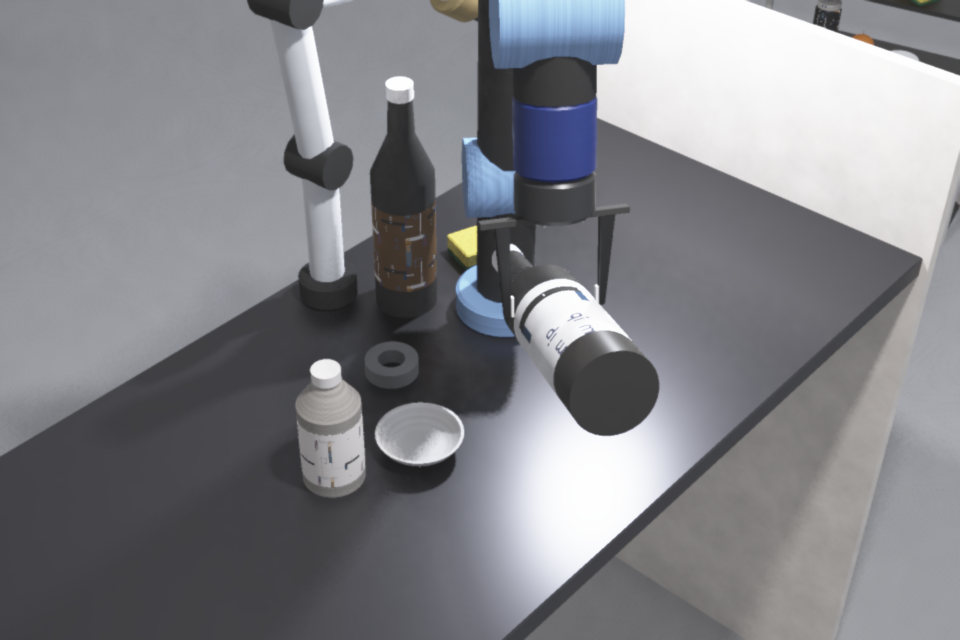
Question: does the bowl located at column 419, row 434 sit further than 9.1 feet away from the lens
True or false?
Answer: False.

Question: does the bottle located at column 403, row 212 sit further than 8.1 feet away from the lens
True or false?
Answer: False.

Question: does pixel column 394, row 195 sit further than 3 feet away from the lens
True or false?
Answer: True.

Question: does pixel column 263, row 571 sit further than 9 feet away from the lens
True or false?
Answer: False.

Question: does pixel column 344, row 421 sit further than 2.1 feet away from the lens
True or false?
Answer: True.

